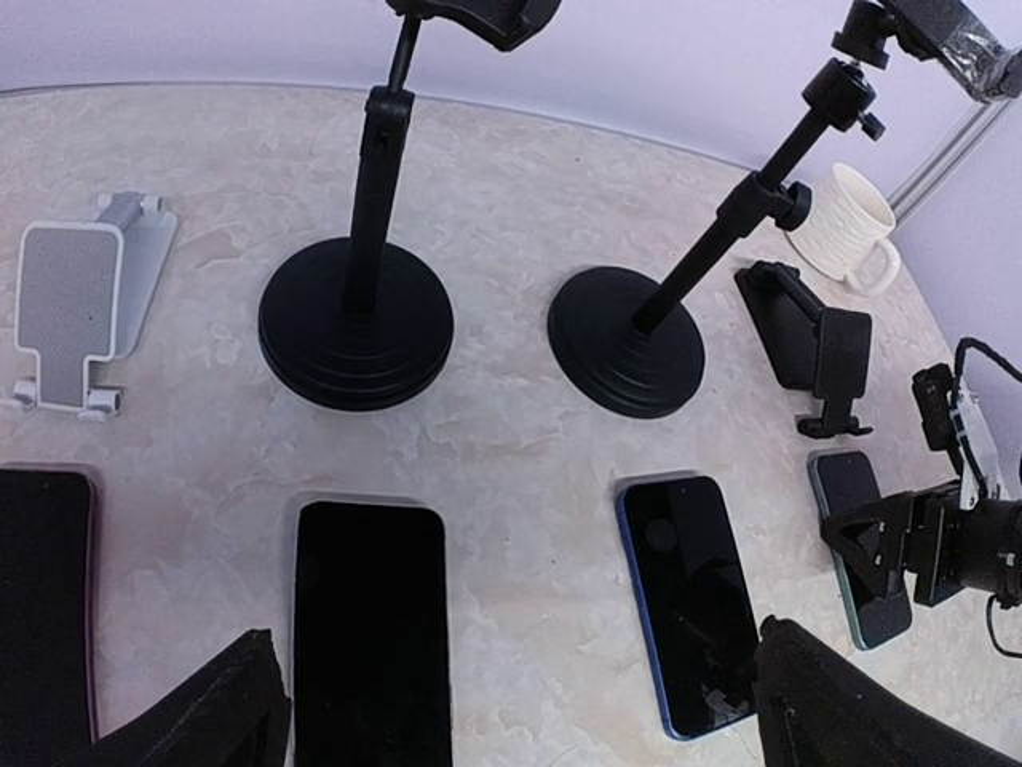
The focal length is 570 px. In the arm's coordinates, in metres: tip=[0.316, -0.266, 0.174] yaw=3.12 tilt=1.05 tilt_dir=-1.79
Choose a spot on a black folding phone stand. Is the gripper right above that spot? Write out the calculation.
Black folding phone stand: pixel (821, 331)
Spot straight below the gripper: (403, 683)
Gap right in the picture: about 0.270 m
Gap up in the picture: about 0.215 m
Picture right, in the arm's axes = (cos(yaw), sin(yaw)) = (cos(3.12), sin(3.12)) = (-1.000, 0.022)
Picture up, in the arm's axes = (-sin(yaw), cos(yaw)) = (-0.022, -1.000)
Move = gap right * picture right + gap up * picture up = 0.270 * (-1.000, 0.022) + 0.215 * (-0.022, -1.000) = (-0.275, -0.209) m
Goal = tip + move = (0.316, -0.266) + (-0.275, -0.209) = (0.041, -0.475) m
Length of the move = sqrt((-0.275)^2 + (-0.209)^2) = 0.345 m
Lined up (within 0.02 m)? 0.345 >= 0.02, so no
